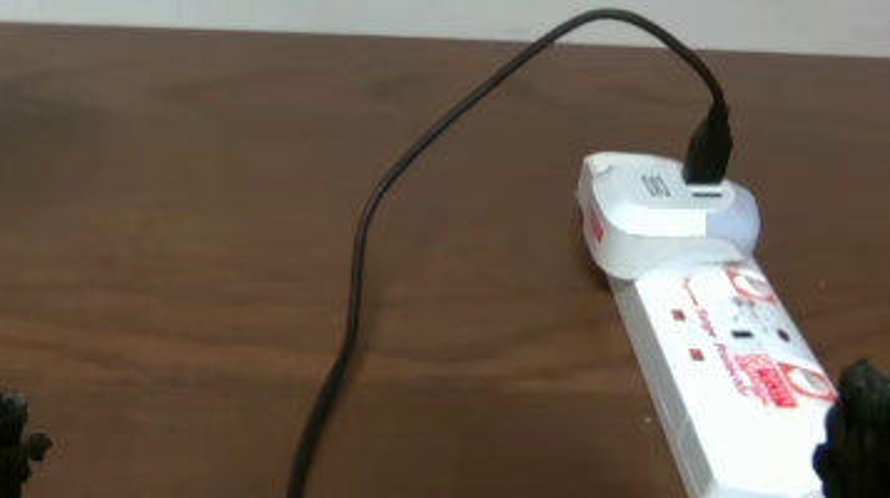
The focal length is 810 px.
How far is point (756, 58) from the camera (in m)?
0.621
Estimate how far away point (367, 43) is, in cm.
61.8
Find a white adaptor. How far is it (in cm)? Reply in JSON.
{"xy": [739, 382], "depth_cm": 29.5}
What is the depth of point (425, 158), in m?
0.476
